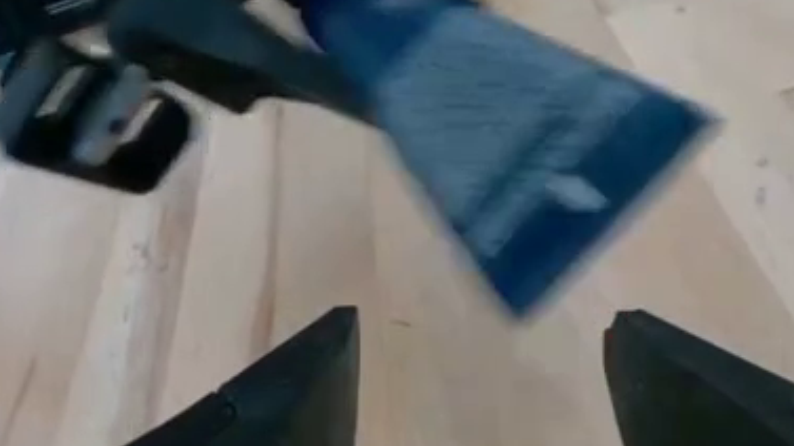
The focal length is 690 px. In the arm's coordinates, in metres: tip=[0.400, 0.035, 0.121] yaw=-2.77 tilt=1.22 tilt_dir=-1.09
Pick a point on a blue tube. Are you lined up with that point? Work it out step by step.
Blue tube: pixel (485, 110)
Going straight down, the gripper lands: below the image
Gap right in the image: about 0.007 m
Gap up in the image: about 0.039 m
Image right, in the arm's axes = (cos(yaw), sin(yaw)) = (cos(-2.77), sin(-2.77)) = (-0.932, -0.363)
Image up, in the arm's axes = (-sin(yaw), cos(yaw)) = (0.363, -0.932)
Move = gap right * image right + gap up * image up = 0.007 * (-0.932, -0.363) + 0.039 * (0.363, -0.932) = (0.008, -0.039) m
New position = tip + move = (0.400, 0.035) + (0.008, -0.039) = (0.408, -0.004) m
Distance to move = sqrt(0.008^2 + (-0.039)^2) = 0.040 m
Lined up (within 0.02 m)? 0.040 >= 0.02, so no
